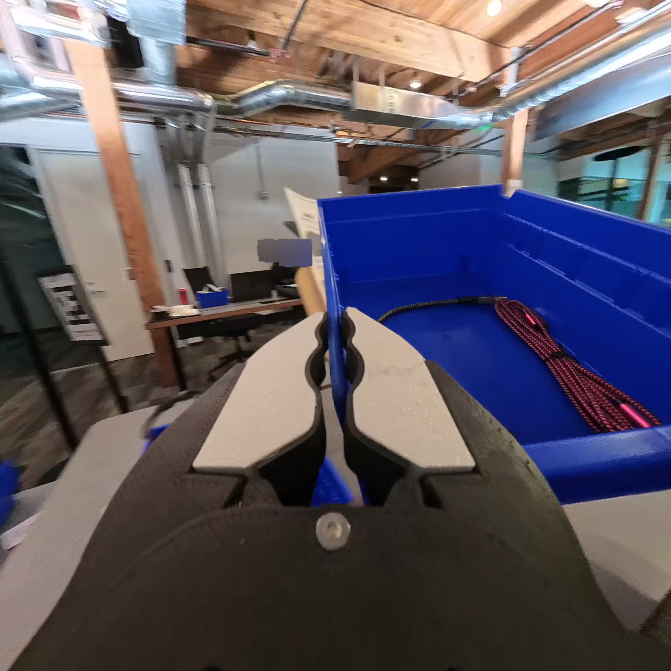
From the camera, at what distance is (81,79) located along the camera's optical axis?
2.007 m

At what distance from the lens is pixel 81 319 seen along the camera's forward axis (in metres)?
1.080

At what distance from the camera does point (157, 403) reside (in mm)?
2416

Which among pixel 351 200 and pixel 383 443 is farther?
pixel 351 200

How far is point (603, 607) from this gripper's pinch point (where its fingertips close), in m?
0.120

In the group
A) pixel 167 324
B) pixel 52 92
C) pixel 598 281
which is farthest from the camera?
pixel 52 92

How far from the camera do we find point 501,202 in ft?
1.013

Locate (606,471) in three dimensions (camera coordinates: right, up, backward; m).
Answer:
(0.096, -0.049, -0.100)

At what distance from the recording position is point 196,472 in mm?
62

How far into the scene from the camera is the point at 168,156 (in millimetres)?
3739

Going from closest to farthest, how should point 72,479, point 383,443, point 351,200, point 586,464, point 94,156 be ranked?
point 383,443, point 586,464, point 351,200, point 72,479, point 94,156

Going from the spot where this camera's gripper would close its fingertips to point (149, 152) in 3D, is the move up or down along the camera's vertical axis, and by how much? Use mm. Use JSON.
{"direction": "up", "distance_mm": 2125}

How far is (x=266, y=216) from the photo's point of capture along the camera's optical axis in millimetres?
4548

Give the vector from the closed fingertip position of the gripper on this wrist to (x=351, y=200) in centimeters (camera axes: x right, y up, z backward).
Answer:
(1.7, 13.9, -16.9)

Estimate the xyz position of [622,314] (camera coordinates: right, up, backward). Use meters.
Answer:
(0.197, 0.014, -0.193)

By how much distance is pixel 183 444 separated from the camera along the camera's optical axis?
0.221 ft

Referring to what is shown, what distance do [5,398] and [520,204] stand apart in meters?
4.314

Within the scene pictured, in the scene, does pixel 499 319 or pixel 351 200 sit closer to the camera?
pixel 499 319

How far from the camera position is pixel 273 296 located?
223.2 centimetres

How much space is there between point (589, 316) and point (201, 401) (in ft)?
0.893

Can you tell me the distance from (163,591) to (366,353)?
0.074m

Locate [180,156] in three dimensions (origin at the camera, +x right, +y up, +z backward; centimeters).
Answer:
(-197.4, 228.1, -357.8)

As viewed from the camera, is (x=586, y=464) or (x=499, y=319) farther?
(x=499, y=319)

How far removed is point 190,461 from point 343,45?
4009 mm

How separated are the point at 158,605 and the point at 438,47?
15.507 ft

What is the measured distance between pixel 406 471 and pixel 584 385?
211 millimetres

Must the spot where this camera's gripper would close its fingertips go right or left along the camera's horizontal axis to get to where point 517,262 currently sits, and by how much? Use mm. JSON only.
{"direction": "right", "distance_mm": 185}
